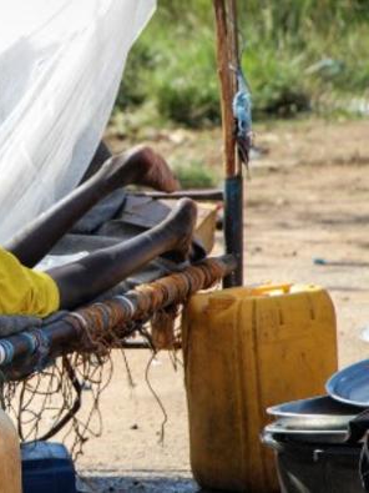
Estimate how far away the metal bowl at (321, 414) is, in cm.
798.4
